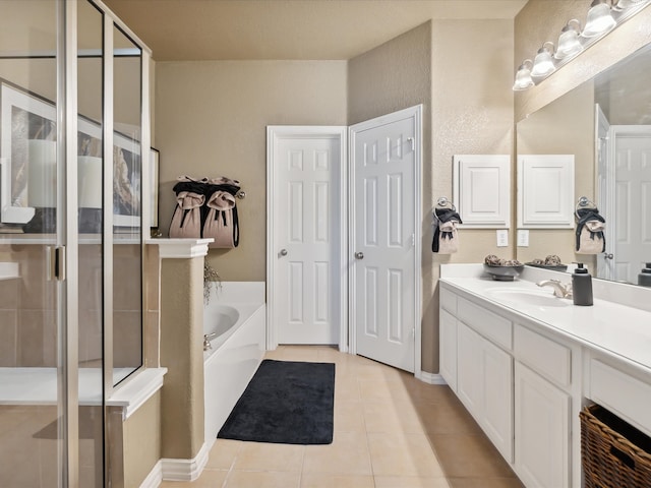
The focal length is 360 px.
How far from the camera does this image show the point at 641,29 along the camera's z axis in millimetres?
1583

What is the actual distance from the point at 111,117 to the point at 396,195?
2081 millimetres

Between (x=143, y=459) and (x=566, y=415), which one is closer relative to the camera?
(x=566, y=415)

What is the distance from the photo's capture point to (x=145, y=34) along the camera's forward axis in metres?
2.91

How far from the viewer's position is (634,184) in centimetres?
160

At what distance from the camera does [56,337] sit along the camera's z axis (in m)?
1.06

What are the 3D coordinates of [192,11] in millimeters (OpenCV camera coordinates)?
(-970, -1699, 2609)

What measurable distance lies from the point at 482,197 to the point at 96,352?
2537 millimetres

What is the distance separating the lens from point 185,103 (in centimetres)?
339

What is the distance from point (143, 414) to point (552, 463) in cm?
155

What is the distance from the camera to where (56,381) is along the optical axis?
1063 mm

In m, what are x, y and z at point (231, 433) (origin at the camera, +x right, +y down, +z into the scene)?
(-0.52, 1.05, 1.97)

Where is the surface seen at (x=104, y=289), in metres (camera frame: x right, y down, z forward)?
(-0.79, 0.16, 1.27)

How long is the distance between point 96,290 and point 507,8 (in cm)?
308

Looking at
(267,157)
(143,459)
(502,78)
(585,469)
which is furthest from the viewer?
(267,157)

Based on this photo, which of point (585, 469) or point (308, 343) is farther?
point (308, 343)

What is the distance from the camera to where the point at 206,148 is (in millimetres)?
3393

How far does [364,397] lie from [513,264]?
1.38m

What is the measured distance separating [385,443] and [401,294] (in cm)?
122

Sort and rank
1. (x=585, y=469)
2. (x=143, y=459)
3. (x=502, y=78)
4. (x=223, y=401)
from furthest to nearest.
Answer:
(x=502, y=78)
(x=223, y=401)
(x=143, y=459)
(x=585, y=469)

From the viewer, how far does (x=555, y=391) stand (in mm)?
1255

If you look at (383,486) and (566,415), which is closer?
(566,415)

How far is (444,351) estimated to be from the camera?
2.52 meters
